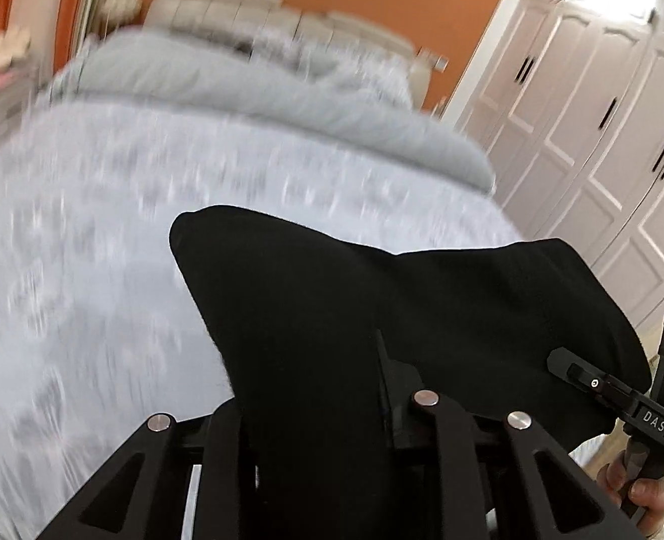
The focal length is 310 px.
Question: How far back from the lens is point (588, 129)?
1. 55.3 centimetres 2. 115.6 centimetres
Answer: 2

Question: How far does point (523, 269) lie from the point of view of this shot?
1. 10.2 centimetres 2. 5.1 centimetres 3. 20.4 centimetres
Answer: 3

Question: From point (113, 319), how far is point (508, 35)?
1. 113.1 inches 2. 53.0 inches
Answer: 1

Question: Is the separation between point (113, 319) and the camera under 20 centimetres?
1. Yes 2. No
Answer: 2

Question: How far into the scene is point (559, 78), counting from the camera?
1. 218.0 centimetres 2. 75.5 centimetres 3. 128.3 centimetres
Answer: 3

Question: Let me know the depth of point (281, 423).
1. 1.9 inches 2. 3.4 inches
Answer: 2

